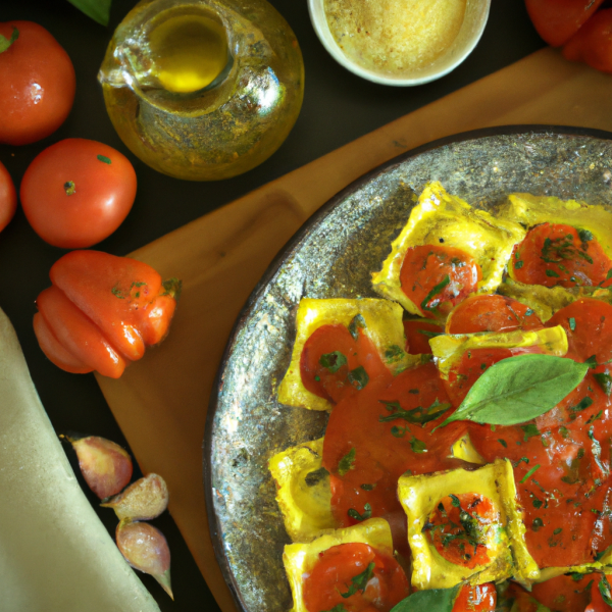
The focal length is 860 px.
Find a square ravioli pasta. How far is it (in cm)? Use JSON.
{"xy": [450, 242], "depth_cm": 28.8}
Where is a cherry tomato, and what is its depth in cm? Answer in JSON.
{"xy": [78, 193], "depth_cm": 30.4}
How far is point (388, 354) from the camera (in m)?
0.29
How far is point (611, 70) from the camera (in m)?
0.32
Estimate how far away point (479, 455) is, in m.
0.28
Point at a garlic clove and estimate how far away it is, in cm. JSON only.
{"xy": [145, 550], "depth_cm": 31.3}
